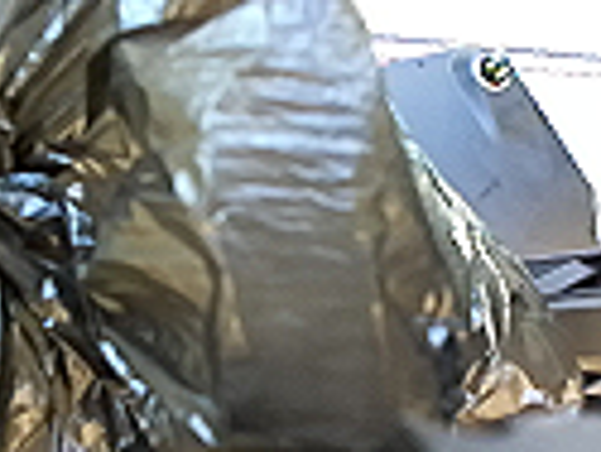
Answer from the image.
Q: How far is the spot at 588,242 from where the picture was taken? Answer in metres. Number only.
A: 0.60
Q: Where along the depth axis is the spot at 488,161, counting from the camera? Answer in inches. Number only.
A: 22
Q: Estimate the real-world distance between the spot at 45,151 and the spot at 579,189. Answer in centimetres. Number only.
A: 65
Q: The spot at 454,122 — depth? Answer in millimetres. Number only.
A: 566
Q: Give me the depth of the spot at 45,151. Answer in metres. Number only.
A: 0.13
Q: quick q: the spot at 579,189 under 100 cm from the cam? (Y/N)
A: Y
